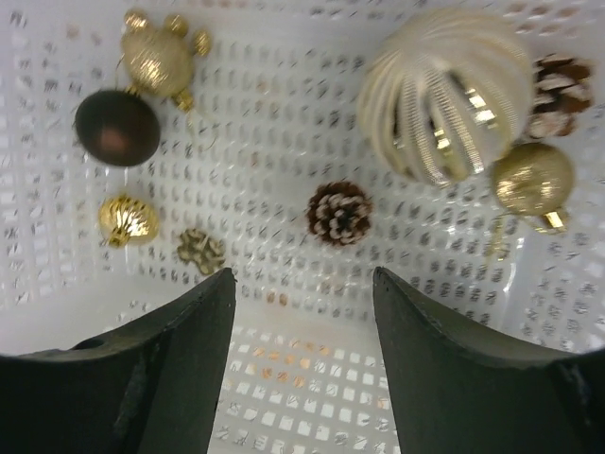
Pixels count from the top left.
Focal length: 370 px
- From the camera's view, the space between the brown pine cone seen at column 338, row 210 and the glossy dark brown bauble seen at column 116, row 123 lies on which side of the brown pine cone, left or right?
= left
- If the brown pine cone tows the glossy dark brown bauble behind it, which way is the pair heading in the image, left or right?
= right
